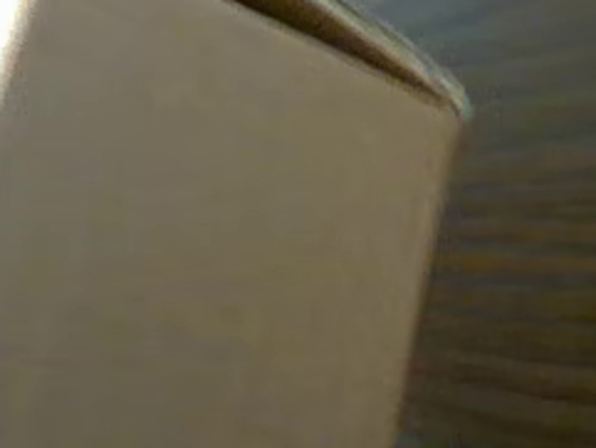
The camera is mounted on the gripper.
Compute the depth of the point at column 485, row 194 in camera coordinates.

Roughly 0.148 m from the viewpoint.

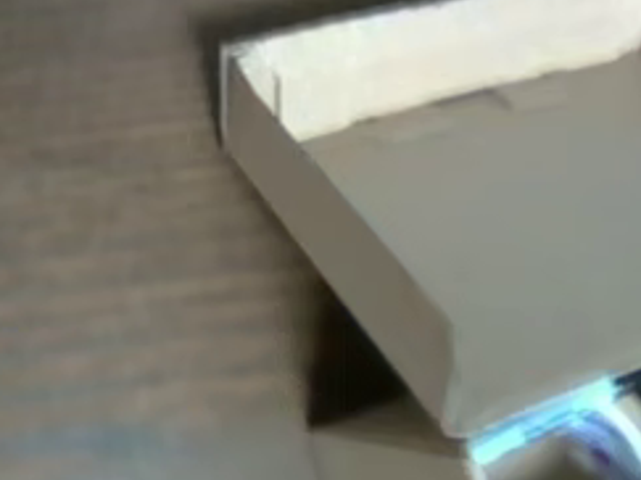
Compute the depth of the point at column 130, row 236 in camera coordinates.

Roughly 0.296 m from the viewpoint.

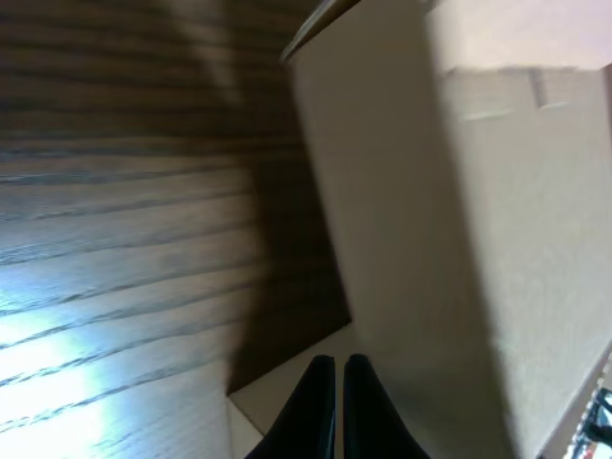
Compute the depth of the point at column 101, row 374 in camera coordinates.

Roughly 0.129 m from the viewpoint.

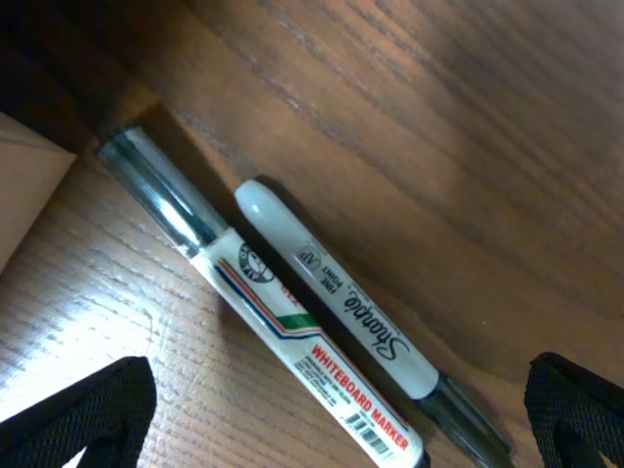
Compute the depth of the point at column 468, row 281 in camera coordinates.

Roughly 0.142 m from the viewpoint.

